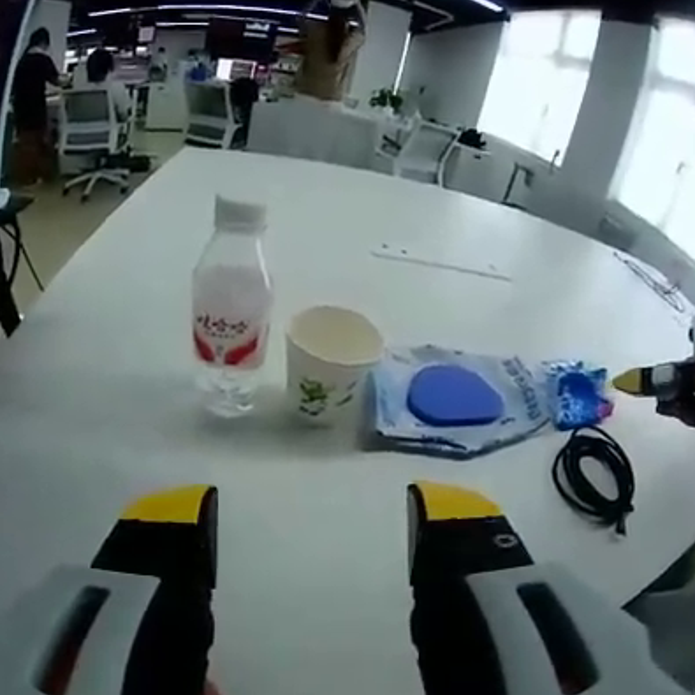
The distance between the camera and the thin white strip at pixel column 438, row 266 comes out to 60.4 cm.
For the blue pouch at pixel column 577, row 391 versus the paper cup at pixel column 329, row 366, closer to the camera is the paper cup.
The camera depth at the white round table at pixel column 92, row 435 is 24.6 cm.
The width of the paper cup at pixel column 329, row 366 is 6.3 cm.
